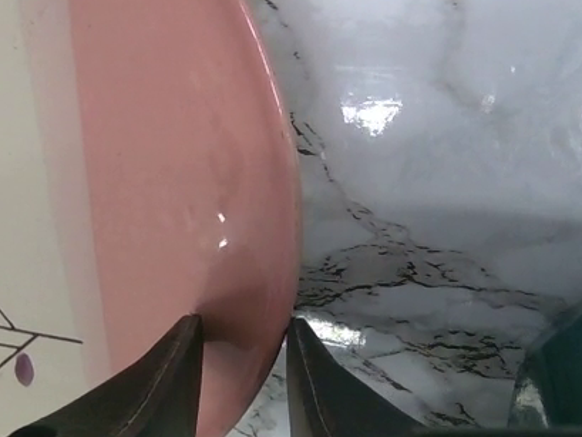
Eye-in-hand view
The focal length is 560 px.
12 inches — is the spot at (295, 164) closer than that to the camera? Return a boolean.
True
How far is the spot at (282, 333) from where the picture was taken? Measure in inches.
I'd say 6.1 inches.
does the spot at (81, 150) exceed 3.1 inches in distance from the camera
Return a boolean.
True
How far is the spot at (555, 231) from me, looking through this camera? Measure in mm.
I'd say 149 millimetres.
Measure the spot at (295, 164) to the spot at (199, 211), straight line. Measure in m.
Roughly 0.029 metres in a straight line.
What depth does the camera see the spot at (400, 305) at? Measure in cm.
I'd say 16.3 centimetres.
